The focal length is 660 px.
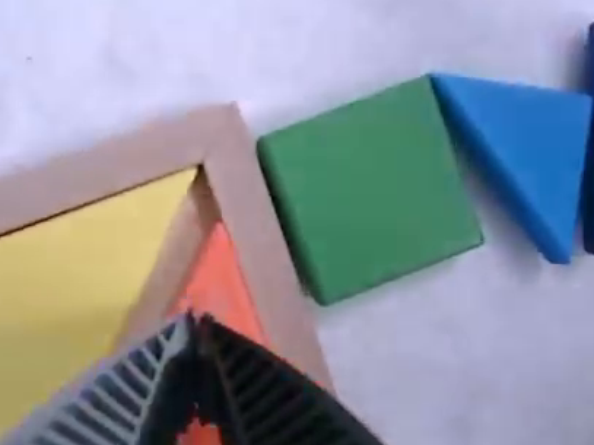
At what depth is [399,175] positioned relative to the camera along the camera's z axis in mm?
125

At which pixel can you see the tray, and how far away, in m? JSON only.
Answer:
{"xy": [60, 180], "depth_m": 0.115}

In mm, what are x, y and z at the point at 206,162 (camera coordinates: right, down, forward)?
(-17, -11, 120)

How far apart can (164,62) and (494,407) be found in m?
0.095

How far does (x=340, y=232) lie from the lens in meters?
0.125

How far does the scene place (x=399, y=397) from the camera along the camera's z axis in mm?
137

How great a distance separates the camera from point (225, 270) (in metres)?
0.123

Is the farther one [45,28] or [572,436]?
[572,436]

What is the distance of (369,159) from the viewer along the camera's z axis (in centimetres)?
12.4

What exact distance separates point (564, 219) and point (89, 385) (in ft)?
0.300

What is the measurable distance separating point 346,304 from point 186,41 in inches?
2.35

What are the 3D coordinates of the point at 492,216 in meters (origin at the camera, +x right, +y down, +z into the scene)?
(0.038, -0.001, 0.138)

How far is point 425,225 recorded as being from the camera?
12.7cm

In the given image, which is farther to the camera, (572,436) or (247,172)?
(572,436)

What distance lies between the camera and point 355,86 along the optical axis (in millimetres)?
130

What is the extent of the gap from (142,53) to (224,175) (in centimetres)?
2.8

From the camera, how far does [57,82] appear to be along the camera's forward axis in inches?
4.68
